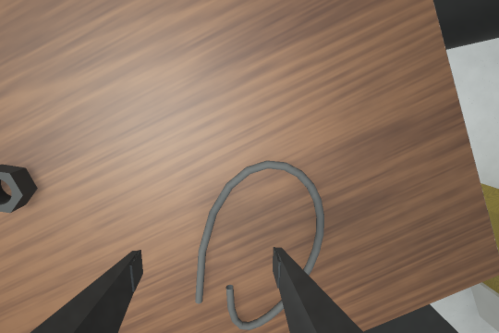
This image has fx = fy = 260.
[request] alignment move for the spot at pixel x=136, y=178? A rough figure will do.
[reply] Left 63 mm / up 25 mm
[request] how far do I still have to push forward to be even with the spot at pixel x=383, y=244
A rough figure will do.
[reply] 82 mm
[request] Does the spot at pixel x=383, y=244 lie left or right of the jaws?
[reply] Right
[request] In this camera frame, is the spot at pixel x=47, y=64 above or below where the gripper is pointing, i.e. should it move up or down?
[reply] Up
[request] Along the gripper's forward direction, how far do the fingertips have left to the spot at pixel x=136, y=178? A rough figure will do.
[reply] 80 mm
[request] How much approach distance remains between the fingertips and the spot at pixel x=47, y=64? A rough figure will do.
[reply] 78 mm
